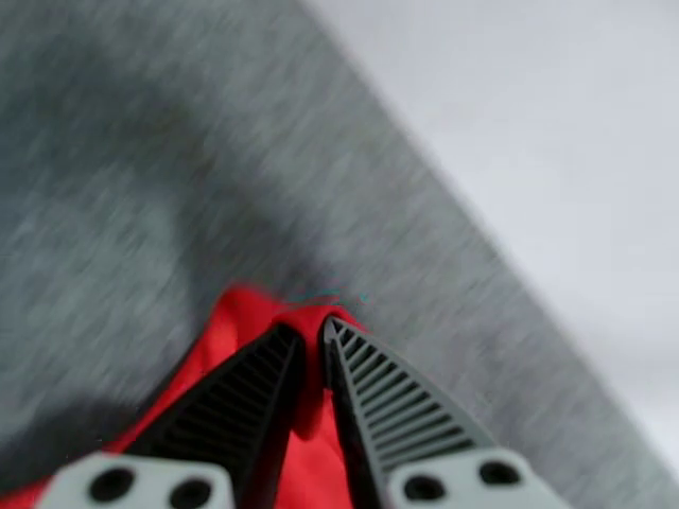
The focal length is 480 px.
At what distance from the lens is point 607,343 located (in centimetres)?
31.9

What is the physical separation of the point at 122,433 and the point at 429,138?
0.784 feet

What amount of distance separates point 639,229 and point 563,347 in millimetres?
84

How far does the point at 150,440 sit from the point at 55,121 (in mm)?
173

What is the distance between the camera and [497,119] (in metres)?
0.30

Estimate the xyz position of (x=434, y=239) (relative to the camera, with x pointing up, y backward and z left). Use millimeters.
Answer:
(7, -289, -61)

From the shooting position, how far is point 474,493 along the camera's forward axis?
6.9 centimetres

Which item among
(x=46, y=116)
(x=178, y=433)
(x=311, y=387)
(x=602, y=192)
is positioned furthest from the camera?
(x=602, y=192)

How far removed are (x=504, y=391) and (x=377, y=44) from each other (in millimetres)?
221

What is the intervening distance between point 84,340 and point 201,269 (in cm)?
5.4

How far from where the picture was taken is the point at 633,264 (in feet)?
0.99

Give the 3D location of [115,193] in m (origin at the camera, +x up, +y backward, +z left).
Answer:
(0.024, -0.209, 0.094)

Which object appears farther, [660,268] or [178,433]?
[660,268]

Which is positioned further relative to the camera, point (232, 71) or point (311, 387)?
point (232, 71)

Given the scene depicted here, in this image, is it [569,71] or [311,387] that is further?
[569,71]

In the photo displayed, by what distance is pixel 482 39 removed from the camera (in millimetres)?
280

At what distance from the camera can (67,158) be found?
0.669ft

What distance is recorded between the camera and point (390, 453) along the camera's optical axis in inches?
3.22

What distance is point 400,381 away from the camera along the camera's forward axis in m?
0.10

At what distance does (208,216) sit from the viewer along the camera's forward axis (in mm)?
225

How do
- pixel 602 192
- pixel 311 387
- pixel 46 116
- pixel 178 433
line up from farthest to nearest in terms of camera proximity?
pixel 602 192, pixel 46 116, pixel 311 387, pixel 178 433

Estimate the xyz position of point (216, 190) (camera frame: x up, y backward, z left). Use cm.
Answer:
(2.9, -23.0, 5.5)

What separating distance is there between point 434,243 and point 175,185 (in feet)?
0.49
